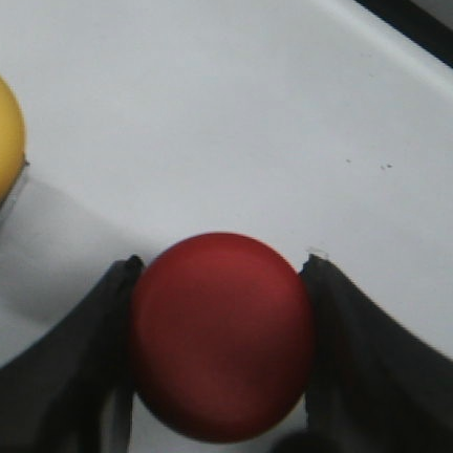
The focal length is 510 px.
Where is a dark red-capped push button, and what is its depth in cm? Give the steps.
Position in the image: (221, 332)
Endpoints: (131, 337), (314, 337)
Size in pixels = 314 - 131 = 183 px
Physical size ~ 3.5 cm
Distance = focal length * physical size / size in pixels = 510 * 3.5 / 183 = 9.8 cm
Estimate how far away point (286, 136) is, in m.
0.208
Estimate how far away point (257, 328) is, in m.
0.098
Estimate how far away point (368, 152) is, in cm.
22.0
